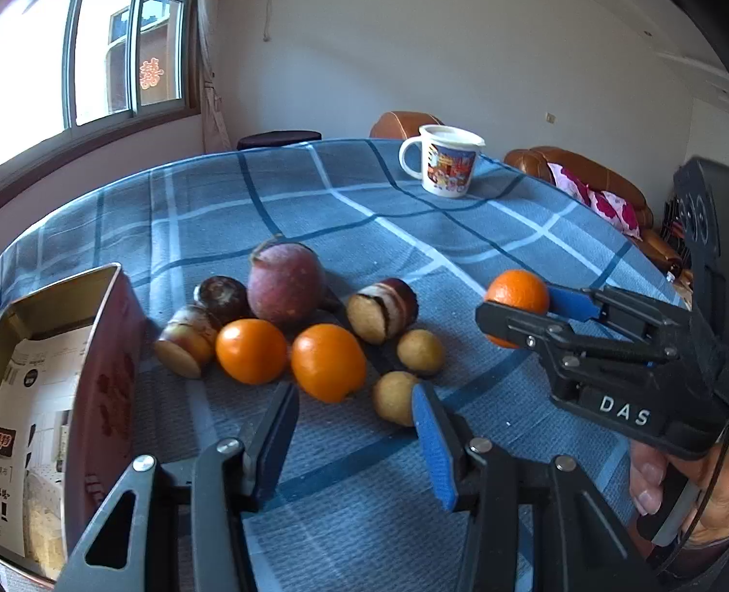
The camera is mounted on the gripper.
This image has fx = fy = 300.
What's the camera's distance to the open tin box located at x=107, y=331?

0.115m

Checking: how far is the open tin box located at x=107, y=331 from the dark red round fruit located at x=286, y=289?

0.107m

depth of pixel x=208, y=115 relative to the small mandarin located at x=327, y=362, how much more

1.580m

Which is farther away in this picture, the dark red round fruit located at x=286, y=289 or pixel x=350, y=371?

the dark red round fruit located at x=286, y=289

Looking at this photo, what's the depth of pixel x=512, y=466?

0.062m

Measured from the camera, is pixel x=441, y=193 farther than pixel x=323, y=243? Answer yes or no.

yes

